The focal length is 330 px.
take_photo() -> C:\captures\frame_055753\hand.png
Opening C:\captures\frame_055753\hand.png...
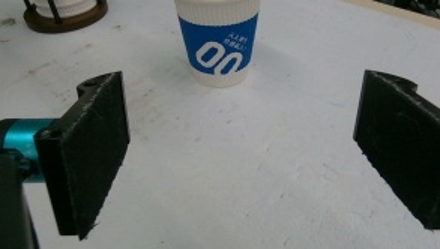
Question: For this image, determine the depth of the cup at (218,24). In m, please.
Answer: 0.258 meters

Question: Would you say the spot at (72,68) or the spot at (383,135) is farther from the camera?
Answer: the spot at (72,68)

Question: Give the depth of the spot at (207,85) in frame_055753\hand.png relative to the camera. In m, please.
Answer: 0.312 meters

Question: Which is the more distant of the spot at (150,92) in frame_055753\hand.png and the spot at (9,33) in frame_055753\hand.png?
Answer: the spot at (9,33) in frame_055753\hand.png

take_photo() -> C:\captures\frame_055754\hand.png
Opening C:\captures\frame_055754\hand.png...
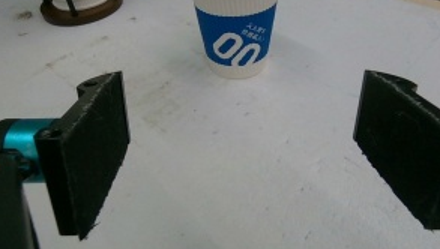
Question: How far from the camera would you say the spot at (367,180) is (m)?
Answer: 0.223 meters

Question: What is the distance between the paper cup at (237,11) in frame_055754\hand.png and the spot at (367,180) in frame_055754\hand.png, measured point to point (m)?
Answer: 0.155 meters

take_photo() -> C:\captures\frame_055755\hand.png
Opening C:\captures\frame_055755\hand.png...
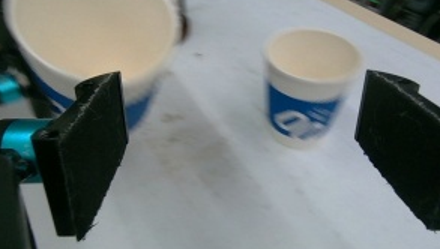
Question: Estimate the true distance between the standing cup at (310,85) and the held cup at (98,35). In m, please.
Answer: 0.153 meters

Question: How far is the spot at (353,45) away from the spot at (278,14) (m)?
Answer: 0.251 meters

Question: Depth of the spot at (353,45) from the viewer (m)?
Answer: 0.271 meters

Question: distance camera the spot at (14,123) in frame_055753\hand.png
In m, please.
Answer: 0.086 meters

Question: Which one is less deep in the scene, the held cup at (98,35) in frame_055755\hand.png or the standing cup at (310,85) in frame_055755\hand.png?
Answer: the held cup

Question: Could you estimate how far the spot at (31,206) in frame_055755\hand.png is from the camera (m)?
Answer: 0.273 meters

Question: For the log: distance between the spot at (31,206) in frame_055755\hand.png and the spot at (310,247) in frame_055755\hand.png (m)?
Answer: 0.228 meters

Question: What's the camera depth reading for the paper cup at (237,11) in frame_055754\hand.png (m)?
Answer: 0.250 meters

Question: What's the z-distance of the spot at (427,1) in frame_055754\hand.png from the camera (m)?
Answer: 0.393 meters

